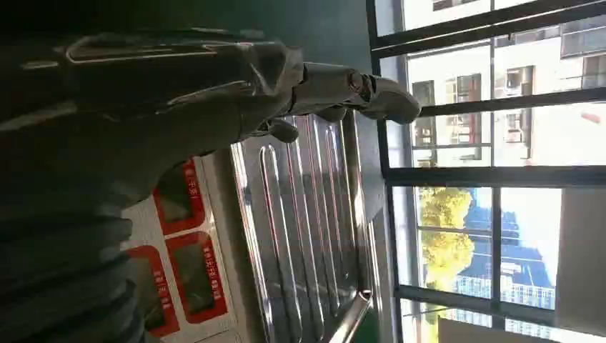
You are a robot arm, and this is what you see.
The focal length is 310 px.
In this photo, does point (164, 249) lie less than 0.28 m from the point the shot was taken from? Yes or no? yes
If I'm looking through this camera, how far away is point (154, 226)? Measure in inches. roughly 7 in
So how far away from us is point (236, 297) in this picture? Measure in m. roughly 0.21 m
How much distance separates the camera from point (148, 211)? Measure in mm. roughly 171 mm
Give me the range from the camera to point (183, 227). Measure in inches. roughly 7 in
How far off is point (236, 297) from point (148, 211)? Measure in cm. roughly 8 cm
